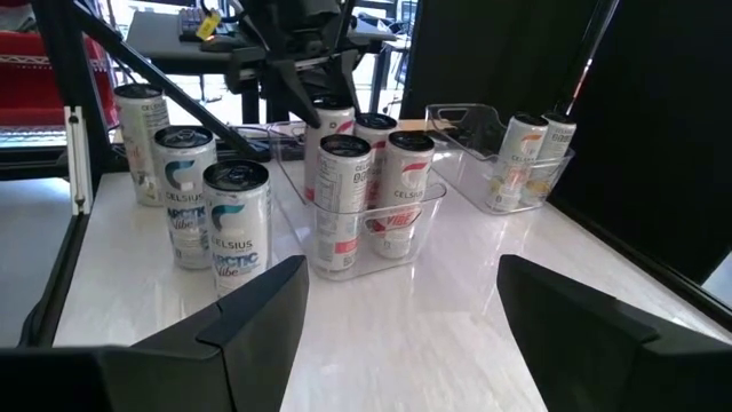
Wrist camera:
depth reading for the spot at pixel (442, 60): 39.8 inches
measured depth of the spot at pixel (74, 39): 18.6 inches
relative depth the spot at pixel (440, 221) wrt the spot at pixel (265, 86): 7.5 inches
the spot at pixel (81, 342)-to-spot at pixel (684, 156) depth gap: 23.0 inches
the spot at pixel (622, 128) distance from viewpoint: 40.7 inches
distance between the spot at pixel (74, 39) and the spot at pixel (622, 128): 48.1 inches
